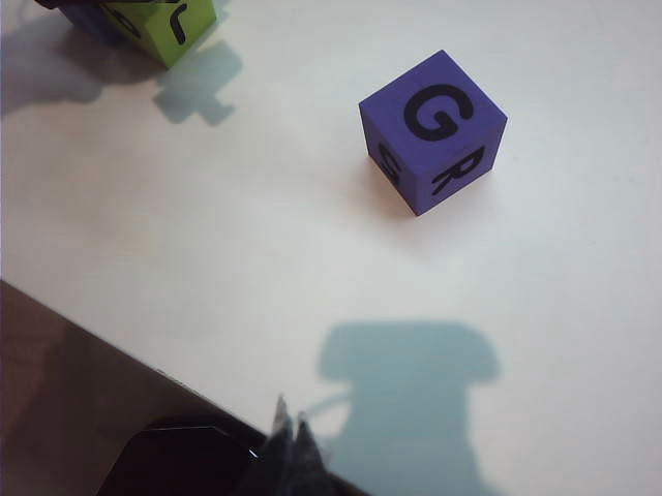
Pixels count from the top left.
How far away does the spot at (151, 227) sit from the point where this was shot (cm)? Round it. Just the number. 28
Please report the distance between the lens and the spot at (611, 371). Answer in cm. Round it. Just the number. 22
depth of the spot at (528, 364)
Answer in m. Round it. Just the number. 0.23
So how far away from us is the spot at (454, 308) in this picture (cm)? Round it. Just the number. 24
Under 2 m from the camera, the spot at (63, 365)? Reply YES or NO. YES
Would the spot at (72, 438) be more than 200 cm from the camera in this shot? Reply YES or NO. NO
